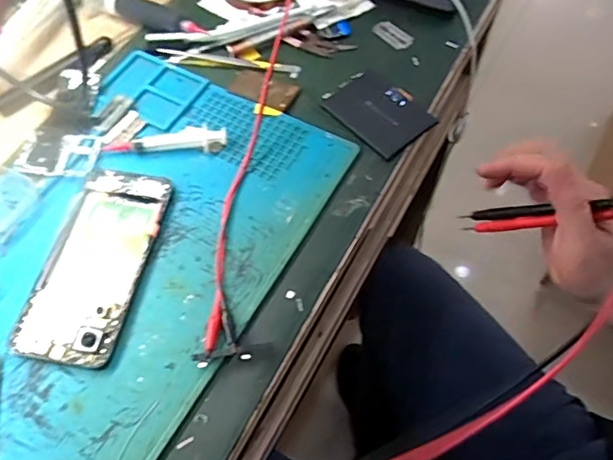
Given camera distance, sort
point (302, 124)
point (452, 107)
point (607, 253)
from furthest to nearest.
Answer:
point (452, 107) > point (302, 124) > point (607, 253)

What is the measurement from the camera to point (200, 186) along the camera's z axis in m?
0.444

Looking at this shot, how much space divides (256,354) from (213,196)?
13.8 centimetres

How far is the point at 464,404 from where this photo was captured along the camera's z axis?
0.822 m

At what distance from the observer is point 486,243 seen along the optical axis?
1564mm

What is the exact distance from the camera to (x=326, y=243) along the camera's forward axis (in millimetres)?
417

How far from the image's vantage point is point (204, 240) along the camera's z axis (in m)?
0.417

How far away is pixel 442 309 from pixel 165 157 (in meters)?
0.501

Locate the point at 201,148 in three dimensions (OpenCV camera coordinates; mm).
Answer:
(-89, -69, 458)

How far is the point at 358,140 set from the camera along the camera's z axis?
1.510 ft

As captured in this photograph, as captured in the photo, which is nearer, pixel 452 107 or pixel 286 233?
pixel 286 233

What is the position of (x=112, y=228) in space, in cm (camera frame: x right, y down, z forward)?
(-15.1, -0.1, 42.0)

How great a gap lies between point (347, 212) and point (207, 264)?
11.6cm

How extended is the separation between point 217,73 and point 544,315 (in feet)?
3.142

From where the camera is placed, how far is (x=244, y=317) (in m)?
0.384

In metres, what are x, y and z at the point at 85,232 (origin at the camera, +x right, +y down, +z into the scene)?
(-0.173, 0.002, 0.420)

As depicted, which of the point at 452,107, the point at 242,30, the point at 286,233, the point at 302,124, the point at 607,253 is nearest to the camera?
the point at 607,253

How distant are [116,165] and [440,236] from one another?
4.069 ft

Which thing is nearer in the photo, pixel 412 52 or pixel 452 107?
pixel 412 52

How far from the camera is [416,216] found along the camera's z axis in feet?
2.519

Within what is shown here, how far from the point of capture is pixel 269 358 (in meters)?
0.372

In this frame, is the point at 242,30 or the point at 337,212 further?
the point at 242,30

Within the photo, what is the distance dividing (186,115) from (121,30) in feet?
0.465
